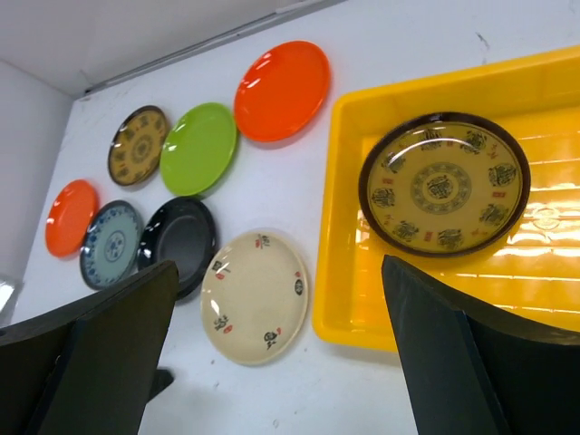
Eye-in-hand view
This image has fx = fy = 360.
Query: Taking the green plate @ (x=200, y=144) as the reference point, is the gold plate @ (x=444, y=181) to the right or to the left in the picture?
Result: right
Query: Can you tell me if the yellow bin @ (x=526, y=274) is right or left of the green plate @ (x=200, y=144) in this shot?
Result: right
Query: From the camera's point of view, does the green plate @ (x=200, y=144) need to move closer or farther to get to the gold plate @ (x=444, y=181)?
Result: closer
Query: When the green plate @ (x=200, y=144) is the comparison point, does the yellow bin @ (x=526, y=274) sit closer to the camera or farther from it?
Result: closer
